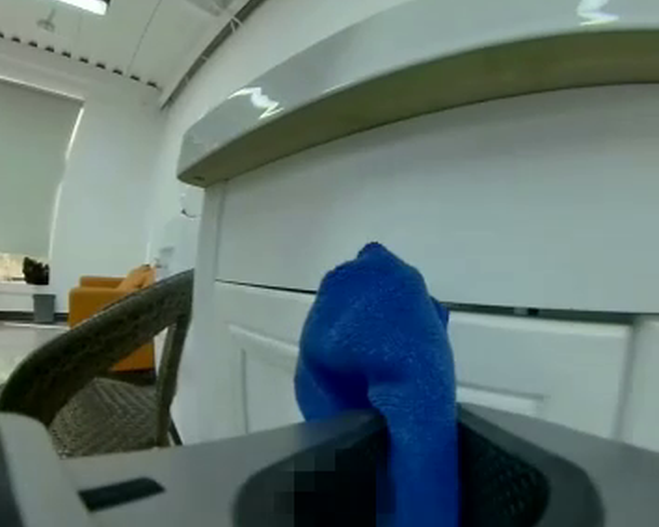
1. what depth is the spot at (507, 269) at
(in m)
Around 0.093 m
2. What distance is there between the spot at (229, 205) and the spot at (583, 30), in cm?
Around 26.1 cm
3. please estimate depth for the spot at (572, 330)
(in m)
Around 0.074 m
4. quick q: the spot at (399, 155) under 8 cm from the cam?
No
